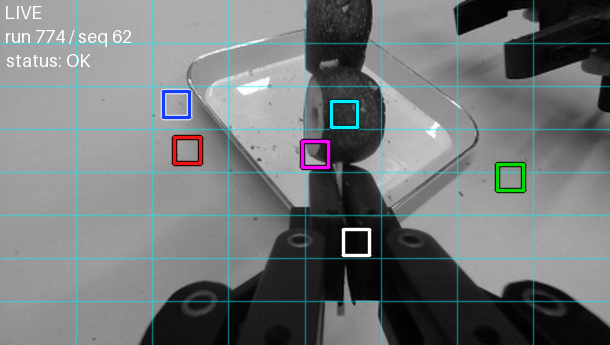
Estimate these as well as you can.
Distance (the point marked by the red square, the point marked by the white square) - 0.130 meters
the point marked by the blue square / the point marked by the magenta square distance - 0.132 meters
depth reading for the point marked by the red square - 0.175 meters
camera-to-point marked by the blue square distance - 0.195 meters
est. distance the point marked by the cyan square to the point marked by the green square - 0.175 meters
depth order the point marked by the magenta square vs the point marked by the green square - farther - the point marked by the green square
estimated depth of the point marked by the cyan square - 0.090 meters
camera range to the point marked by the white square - 0.076 meters
